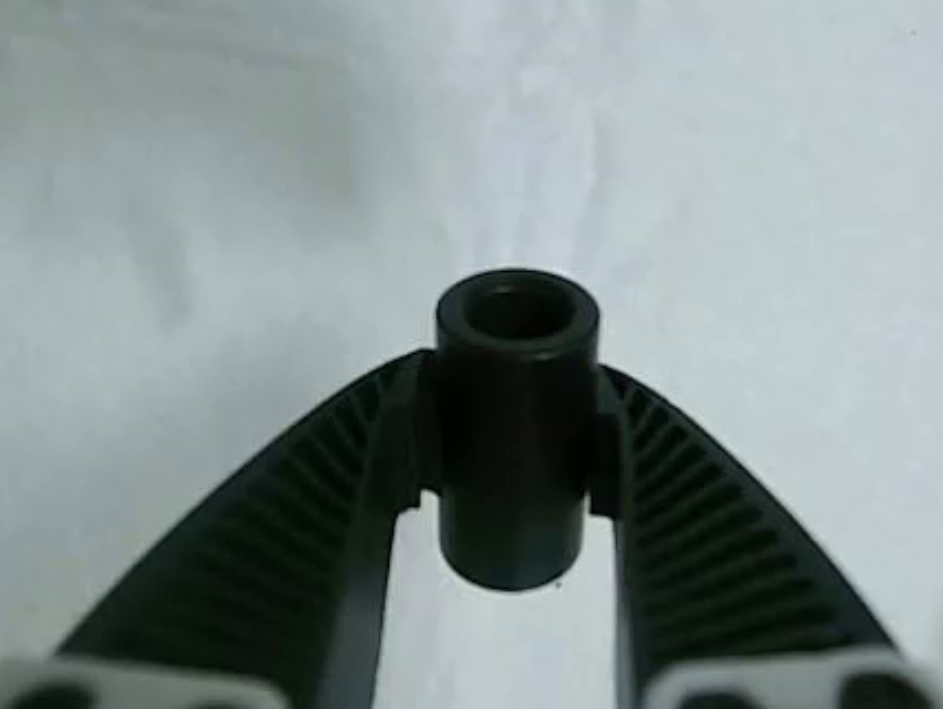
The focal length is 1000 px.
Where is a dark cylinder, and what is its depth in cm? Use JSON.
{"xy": [514, 360], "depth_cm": 11.8}
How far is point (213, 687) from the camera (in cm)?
7.4
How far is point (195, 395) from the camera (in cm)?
17.8
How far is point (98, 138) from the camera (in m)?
0.166
